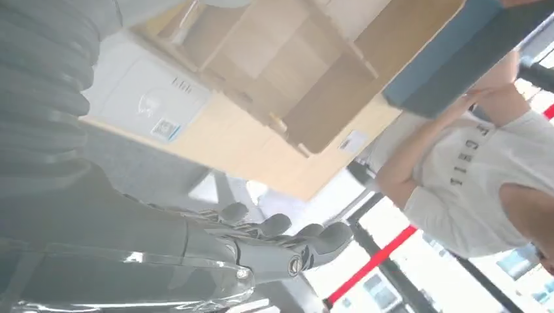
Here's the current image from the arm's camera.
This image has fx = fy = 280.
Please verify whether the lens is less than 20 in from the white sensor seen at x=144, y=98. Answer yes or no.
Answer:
Yes
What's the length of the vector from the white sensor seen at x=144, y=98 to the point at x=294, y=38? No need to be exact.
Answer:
approx 6 in
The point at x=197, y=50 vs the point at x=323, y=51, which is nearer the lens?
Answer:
The point at x=197, y=50 is nearer the lens.
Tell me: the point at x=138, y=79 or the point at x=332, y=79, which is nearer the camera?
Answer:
Going with the point at x=138, y=79.
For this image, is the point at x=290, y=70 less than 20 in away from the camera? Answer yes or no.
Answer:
Yes
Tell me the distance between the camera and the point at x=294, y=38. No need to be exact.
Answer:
About 11 in.
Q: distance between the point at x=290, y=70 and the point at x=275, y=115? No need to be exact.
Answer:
The distance is about 2 in.
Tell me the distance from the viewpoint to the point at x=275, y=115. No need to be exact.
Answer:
Roughly 12 in.
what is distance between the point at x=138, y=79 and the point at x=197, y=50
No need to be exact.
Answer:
It comes to 3 in.
